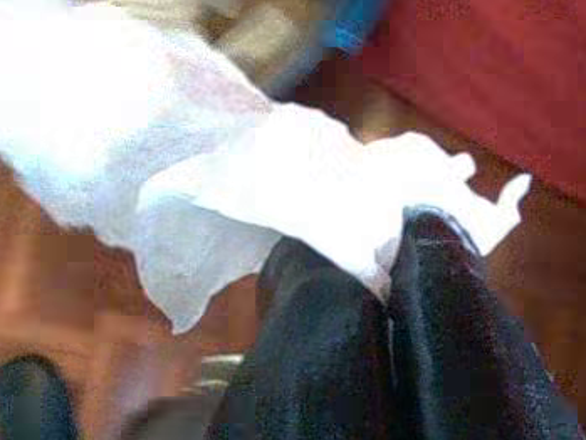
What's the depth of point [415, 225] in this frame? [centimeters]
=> 8 cm
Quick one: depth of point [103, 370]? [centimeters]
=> 68 cm
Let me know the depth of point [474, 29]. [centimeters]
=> 39 cm
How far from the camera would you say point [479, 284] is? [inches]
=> 3 in
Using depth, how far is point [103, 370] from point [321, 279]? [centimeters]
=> 65 cm
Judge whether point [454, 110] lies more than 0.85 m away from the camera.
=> no
